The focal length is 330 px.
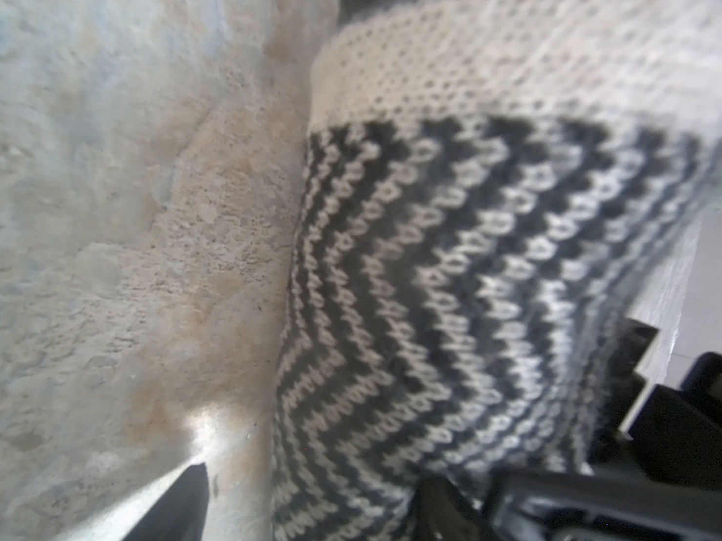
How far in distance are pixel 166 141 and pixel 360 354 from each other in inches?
2.72

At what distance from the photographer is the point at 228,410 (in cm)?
9.9

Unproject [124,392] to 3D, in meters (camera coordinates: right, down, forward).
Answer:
(-0.064, 0.031, 0.079)

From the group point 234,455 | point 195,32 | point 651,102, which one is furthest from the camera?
point 234,455

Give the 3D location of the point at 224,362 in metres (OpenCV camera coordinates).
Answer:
(-0.043, 0.027, 0.096)

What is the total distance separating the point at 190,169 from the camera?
82 mm

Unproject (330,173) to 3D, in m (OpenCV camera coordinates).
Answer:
(-0.008, -0.021, 0.075)

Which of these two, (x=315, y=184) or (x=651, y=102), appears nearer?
(x=651, y=102)

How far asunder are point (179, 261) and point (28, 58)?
0.161 ft

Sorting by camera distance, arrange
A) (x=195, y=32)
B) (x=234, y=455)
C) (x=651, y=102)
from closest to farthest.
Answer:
(x=651, y=102) → (x=195, y=32) → (x=234, y=455)

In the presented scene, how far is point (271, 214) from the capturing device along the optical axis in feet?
0.325

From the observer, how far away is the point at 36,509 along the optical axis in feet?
0.227

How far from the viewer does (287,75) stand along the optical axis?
0.096m

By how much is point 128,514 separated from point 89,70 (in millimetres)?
109

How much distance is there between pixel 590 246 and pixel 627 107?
2.0 cm

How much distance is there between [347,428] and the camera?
0.266 feet

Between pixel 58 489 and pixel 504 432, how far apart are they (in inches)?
4.38

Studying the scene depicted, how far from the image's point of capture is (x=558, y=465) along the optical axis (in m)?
0.093

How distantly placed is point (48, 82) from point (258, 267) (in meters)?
0.062

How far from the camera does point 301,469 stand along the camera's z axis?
8.8cm

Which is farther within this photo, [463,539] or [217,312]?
[217,312]

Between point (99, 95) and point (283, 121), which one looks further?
point (283, 121)

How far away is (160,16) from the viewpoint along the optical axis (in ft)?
0.241
